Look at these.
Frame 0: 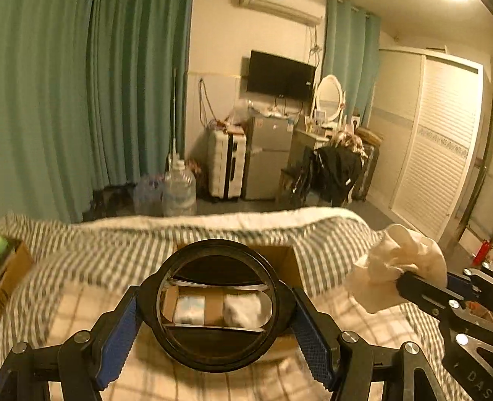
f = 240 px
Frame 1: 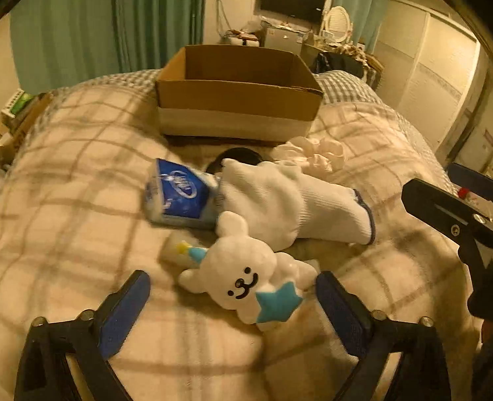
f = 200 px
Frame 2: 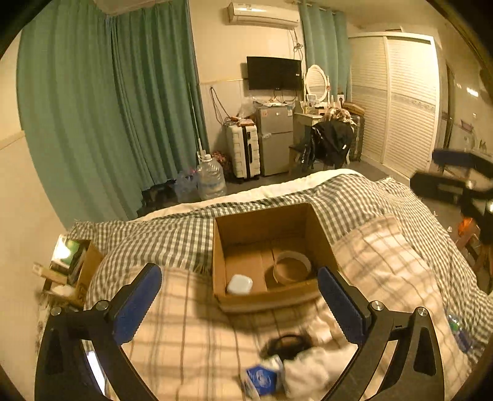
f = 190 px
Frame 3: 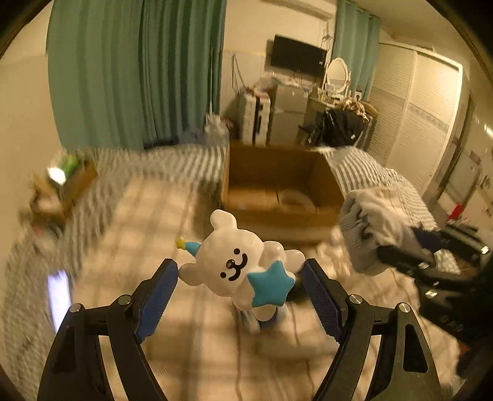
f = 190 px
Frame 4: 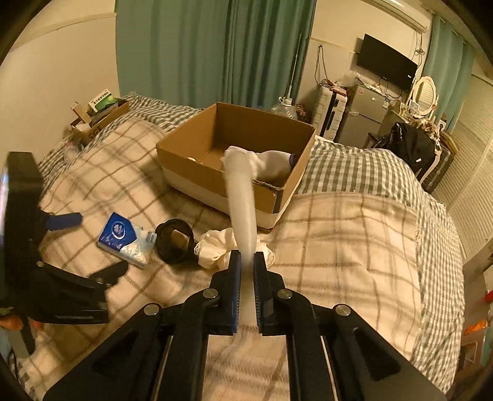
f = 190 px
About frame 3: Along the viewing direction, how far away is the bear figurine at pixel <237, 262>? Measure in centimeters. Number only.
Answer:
10.1
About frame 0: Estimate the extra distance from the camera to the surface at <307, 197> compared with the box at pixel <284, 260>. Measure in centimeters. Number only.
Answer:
115.1
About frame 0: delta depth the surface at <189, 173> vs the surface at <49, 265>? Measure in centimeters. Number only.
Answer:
146.7
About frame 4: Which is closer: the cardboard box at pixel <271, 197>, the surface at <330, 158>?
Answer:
cardboard box at pixel <271, 197>
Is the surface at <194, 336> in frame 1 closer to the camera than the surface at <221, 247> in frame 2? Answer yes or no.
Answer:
yes
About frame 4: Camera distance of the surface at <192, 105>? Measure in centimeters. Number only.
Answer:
157.4
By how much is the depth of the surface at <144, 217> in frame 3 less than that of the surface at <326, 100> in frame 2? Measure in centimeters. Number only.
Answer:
182.5
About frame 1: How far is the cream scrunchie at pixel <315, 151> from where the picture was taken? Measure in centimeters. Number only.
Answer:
21.6
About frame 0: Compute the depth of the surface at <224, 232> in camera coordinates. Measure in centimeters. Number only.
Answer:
64.2
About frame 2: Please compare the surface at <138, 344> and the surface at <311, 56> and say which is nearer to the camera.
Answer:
surface at <138, 344>
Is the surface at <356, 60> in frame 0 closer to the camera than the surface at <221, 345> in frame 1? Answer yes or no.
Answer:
no
